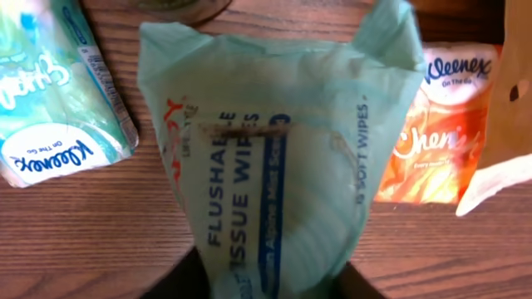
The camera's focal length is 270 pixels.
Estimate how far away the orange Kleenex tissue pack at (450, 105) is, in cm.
11.9
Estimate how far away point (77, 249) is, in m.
0.15
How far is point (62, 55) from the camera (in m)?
0.10
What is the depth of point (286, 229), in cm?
6.3
